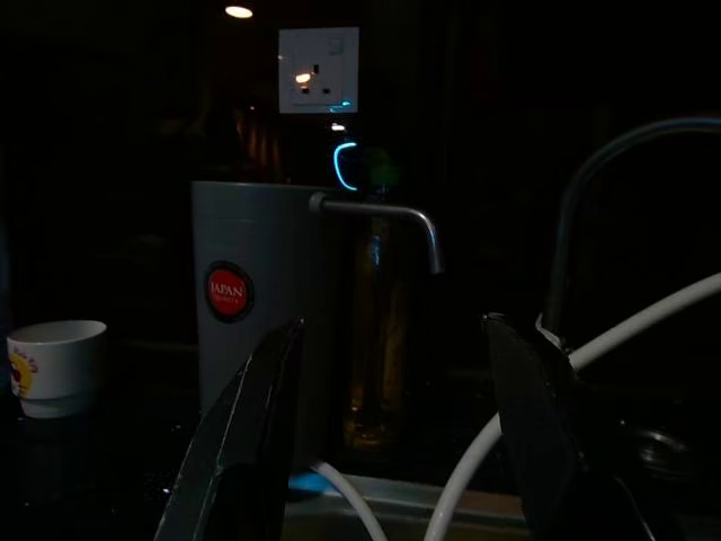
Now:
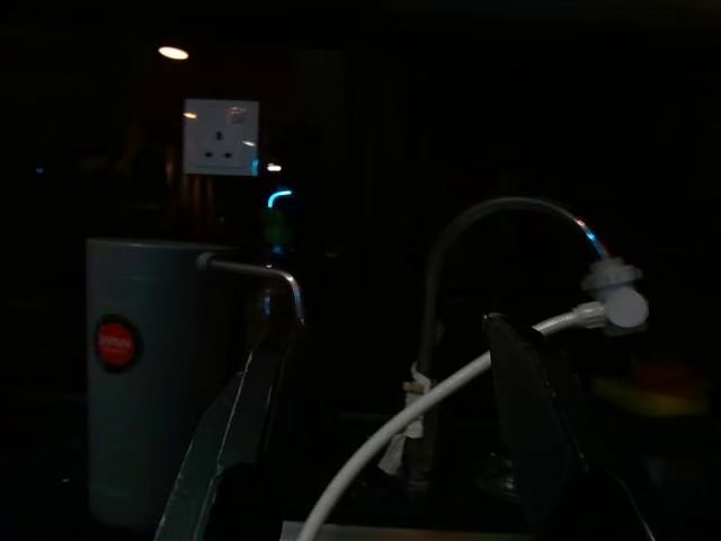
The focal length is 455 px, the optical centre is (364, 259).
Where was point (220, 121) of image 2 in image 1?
[317, 52]
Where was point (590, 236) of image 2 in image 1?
out of view
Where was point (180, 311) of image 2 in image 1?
[291, 257]
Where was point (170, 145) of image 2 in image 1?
[266, 84]
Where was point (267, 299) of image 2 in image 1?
[376, 247]
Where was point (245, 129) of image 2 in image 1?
[344, 59]
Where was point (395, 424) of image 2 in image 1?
hidden
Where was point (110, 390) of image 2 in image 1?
[223, 340]
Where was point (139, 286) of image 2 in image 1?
[248, 230]
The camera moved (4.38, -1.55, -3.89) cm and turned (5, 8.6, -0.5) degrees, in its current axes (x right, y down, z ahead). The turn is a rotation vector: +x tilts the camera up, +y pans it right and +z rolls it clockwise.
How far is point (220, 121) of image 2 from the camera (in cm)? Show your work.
Same point in image 1: (317, 52)
Lens distortion: small
Without the rotation = (317, 52) rotated by (-5, -8.6, 0.5) degrees = (251, 93)
Shift in x = 251 - 220 = 31 px
Pixels from centre = 251 - 364 = -113 px
Depth = (focal length * move right - pixels from centre * move ahead) / shift = (455 * 4.38 - (-113) * (-3.89)) / 31 = (1992.9 - 439.57) / 31 = 1553.33 / 31 = 50.1 cm
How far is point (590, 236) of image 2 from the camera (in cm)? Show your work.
Same point in image 1: out of view, so can't triangulate
Depth: about 37.4 cm
